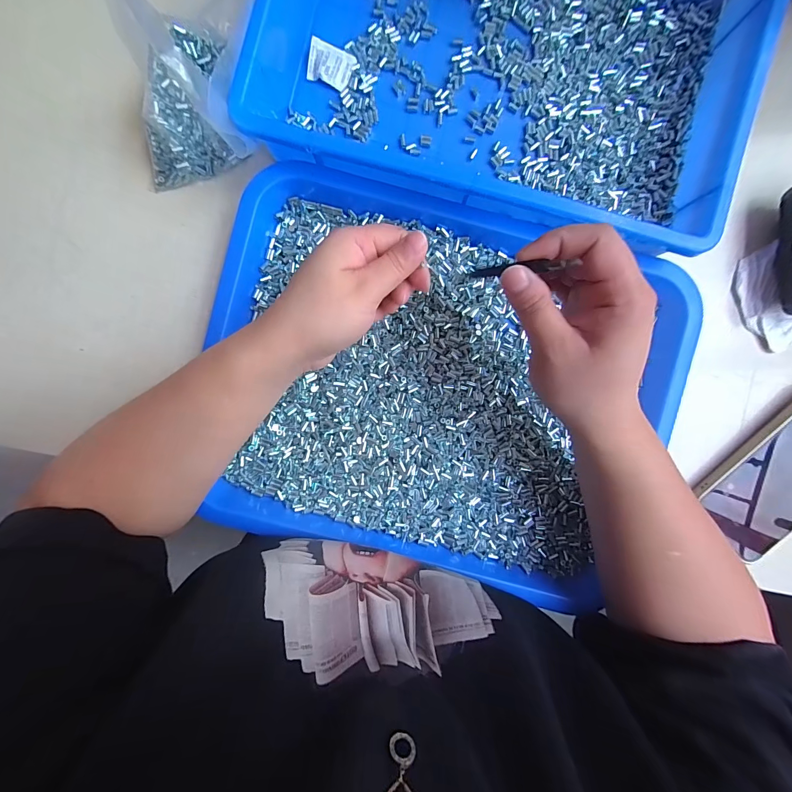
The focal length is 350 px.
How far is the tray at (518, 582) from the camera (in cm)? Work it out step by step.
Opposite edges: (210, 313), (672, 434)
Real size ≈ 38.9 cm
Apparent size = √((672 − 210)² + (434 − 313)²) = 478 px
Depth = focal length × real size ÷ apparent size = 350 × 38.9 ÷ 478 = 28.5 cm
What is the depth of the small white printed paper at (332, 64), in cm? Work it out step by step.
Opposite edges: (310, 43), (357, 66)
Real size ≈ 4.5 cm
Apparent size = √((357 − 310)² + (66 − 43)²) = 52 px
Depth = focal length × real size ÷ apparent size = 350 × 4.5 ÷ 52 = 30.3 cm
